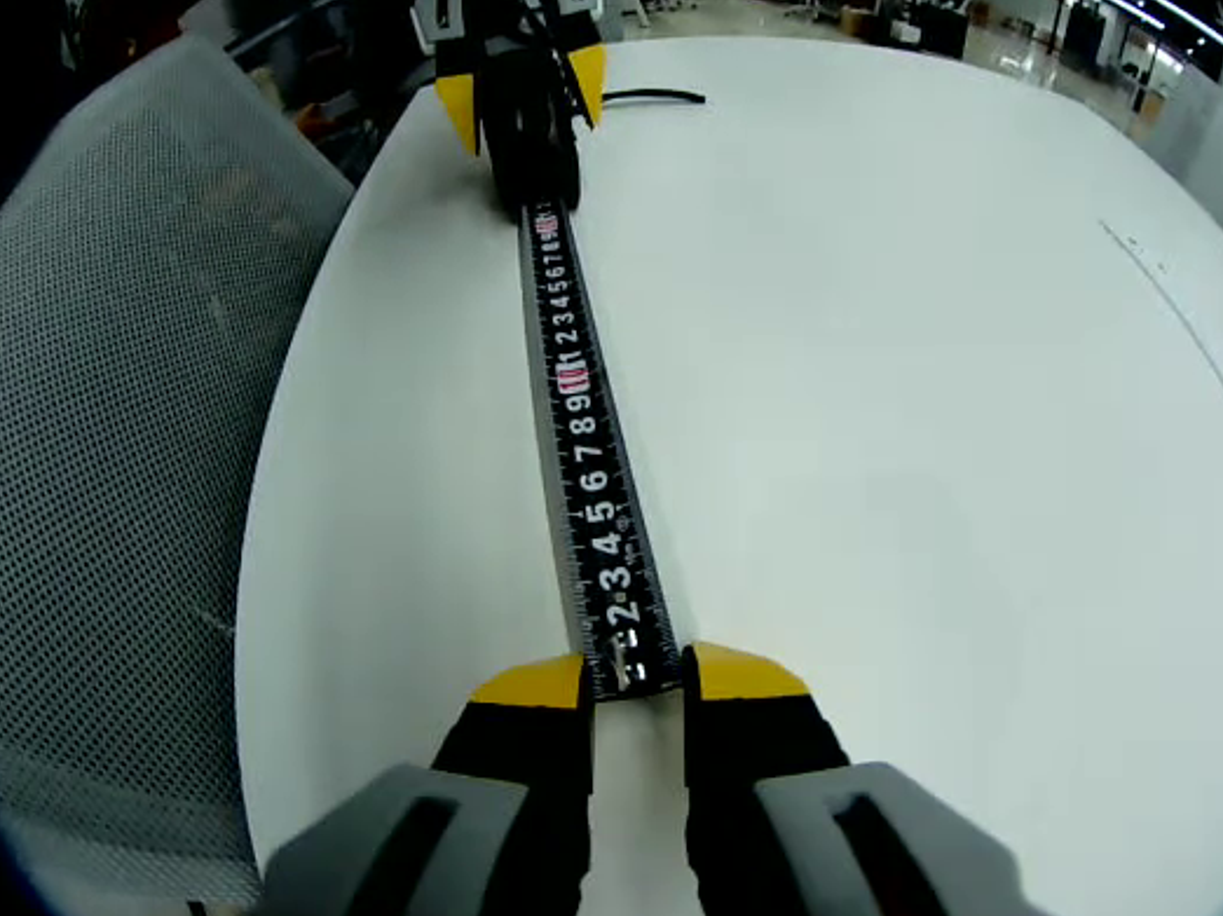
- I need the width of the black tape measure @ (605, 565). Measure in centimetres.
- approx. 2.5 cm
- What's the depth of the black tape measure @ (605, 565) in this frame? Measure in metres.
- approx. 0.127 m
